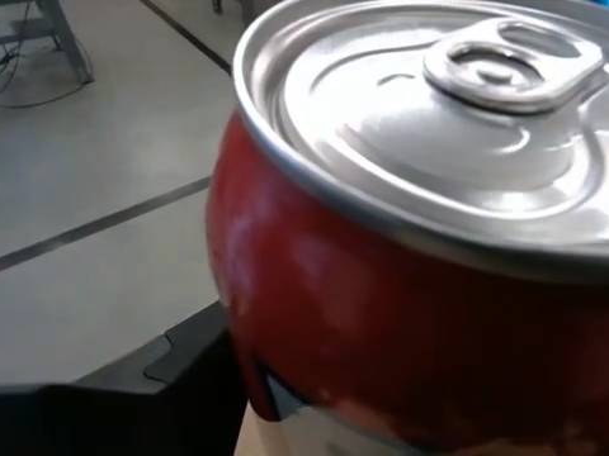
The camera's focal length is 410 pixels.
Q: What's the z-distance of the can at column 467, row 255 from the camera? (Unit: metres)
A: I'd say 0.061 metres.
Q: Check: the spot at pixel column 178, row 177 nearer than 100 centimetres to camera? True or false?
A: False.
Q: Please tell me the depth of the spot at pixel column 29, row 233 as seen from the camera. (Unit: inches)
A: Somewhere near 63.6 inches.
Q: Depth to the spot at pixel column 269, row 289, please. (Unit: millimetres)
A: Around 74 millimetres.
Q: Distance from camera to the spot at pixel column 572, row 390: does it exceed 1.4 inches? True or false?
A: True.
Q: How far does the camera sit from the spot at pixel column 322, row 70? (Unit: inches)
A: Its depth is about 3.8 inches.
